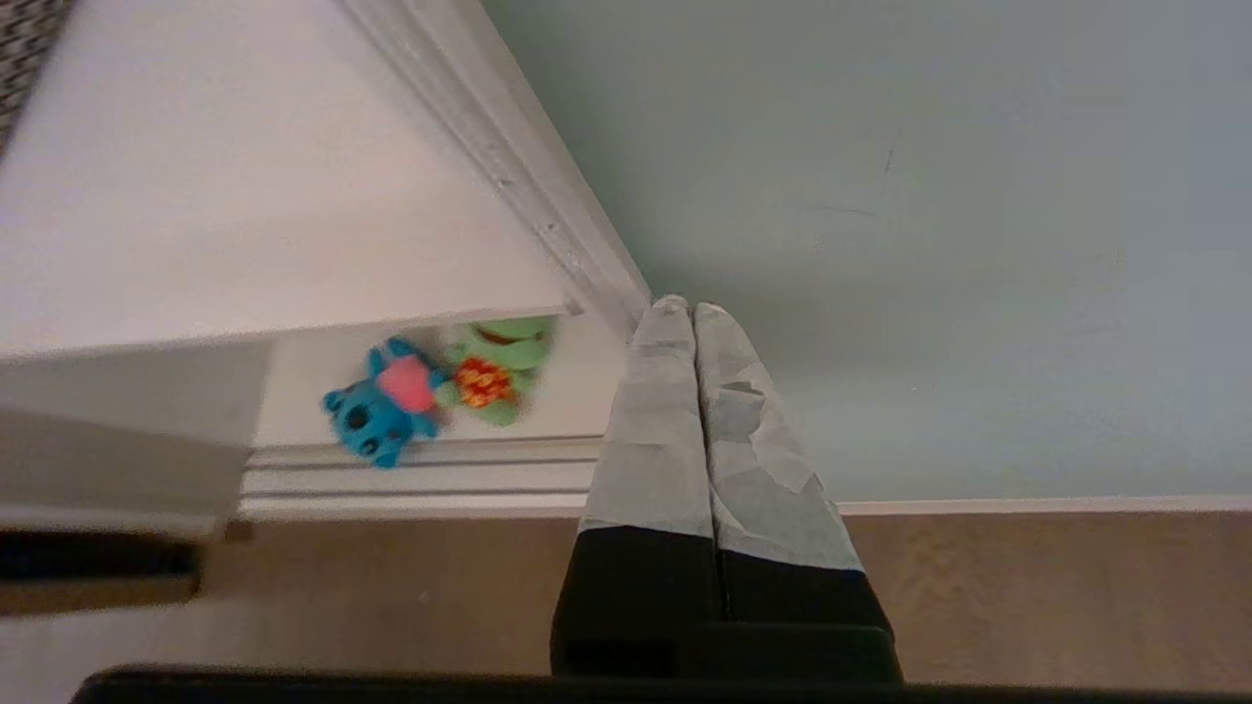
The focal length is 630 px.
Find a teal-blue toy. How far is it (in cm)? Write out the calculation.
Location: (380, 409)
Edges: (348, 448), (433, 363)
Span in the image = sqrt((433 - 348)^2 + (448 - 363)^2) = 120 px
Physical span ≈ 16.5 cm
Distance from the camera = focal length * physical span / span in the image = 630 * 16.5 / 120 = 86.6 cm
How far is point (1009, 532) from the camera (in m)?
0.796
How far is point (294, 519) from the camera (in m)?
1.030
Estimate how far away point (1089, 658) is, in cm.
74.2
